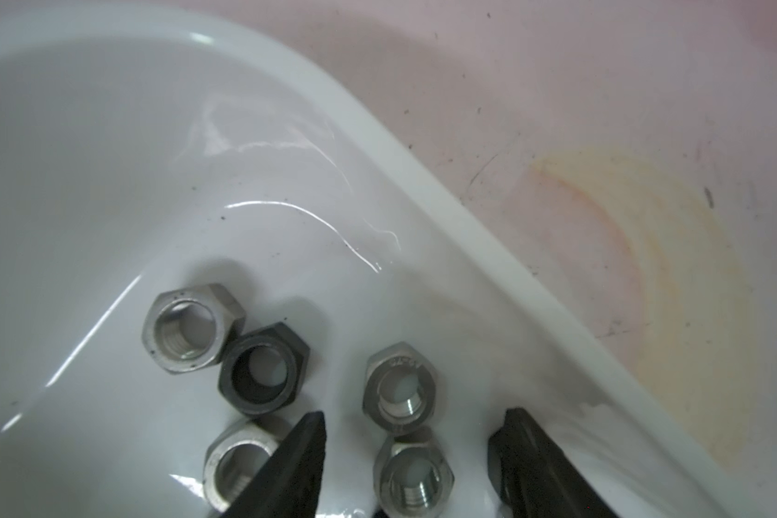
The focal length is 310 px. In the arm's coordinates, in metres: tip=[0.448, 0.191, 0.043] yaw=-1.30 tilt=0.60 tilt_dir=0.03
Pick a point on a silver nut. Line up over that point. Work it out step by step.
Silver nut: pixel (195, 318)
Spot straight below the gripper: (409, 418)
Offset right in the image ≈ -0.068 m
Offset up in the image ≈ 0.030 m
Image right, in the arm's axes = (cos(yaw), sin(yaw)) = (cos(-1.30), sin(-1.30)) = (0.267, -0.964)
Image up, in the arm's axes = (-sin(yaw), cos(yaw)) = (0.964, 0.267)
Move = offset right × image right + offset up × image up = -0.068 × (0.267, -0.964) + 0.030 × (0.964, 0.267) = (0.011, 0.074) m
Goal = tip + move = (0.448, 0.191) + (0.011, 0.074) = (0.459, 0.265) m
Distance to move = √(0.011² + 0.074²) = 0.075 m
Lined up before the move (within 0.02 m)? 0.075 ≥ 0.02, so no
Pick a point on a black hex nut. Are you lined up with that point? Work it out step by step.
Black hex nut: pixel (257, 399)
Spot straight below the gripper: (409, 418)
Offset right in the image ≈ -0.049 m
Offset up in the image ≈ 0.006 m
Image right, in the arm's axes = (cos(yaw), sin(yaw)) = (cos(-1.30), sin(-1.30)) = (0.267, -0.964)
Image up, in the arm's axes = (-sin(yaw), cos(yaw)) = (0.964, 0.267)
Move = offset right × image right + offset up × image up = -0.049 × (0.267, -0.964) + 0.006 × (0.964, 0.267) = (-0.007, 0.049) m
Goal = tip + move = (0.448, 0.191) + (-0.007, 0.049) = (0.441, 0.240) m
Distance to move = √((-0.007)² + 0.049²) = 0.049 m
Lined up (within 0.02 m)? 0.049 ≥ 0.02, so no
